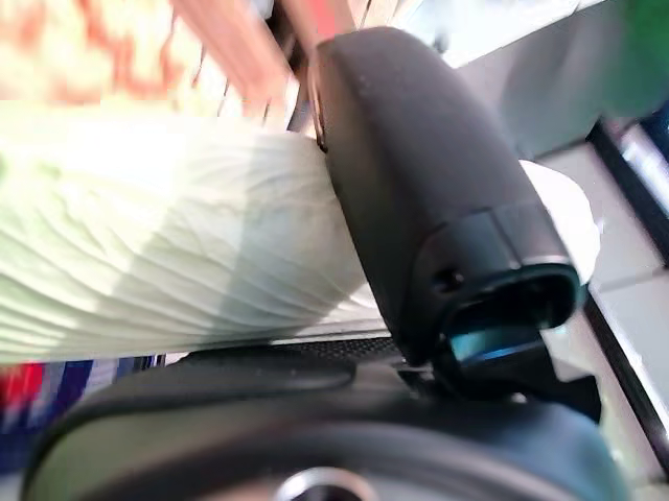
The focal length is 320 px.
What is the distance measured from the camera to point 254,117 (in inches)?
27.66

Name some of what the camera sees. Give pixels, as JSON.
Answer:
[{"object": "cabbage", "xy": [158, 240]}]
